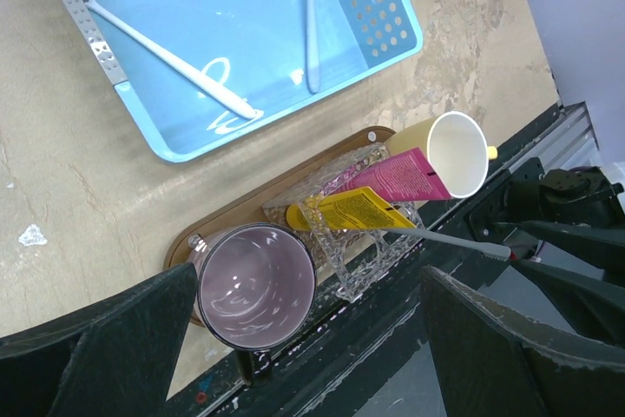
What's the forward offset of the tray @ (x=237, y=38) from the fingertips along the tool axis? Approximately 300 mm.
What forward advance puts the fingertips level with the pink toothpaste tube? Approximately 123 mm.
Determine the left-right offset of the pink toothpaste tube from the fingertips. Right by 65 mm.
Align with the tray @ (x=237, y=38): left or right? Left.
